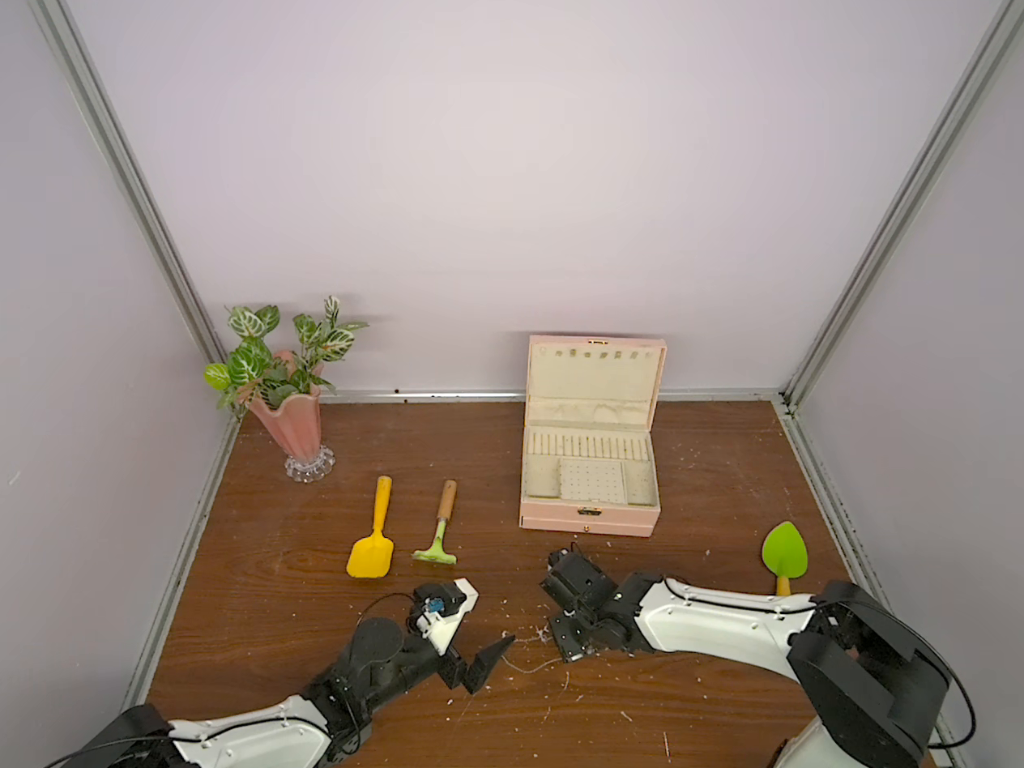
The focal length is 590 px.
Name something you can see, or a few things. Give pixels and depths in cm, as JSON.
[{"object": "pink jewelry box", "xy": [591, 458], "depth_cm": 104.9}, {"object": "plant in pink vase", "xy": [285, 389], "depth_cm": 96.6}]
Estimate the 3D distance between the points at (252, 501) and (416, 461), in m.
0.312
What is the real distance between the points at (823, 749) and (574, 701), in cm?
36.9
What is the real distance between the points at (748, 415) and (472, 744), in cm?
84.5
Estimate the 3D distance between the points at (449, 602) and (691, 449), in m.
0.677
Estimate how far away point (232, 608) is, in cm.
95.1
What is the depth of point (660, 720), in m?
0.830
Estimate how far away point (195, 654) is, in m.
0.901
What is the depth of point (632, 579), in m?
0.679
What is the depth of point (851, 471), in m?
1.161
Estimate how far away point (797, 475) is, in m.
1.114
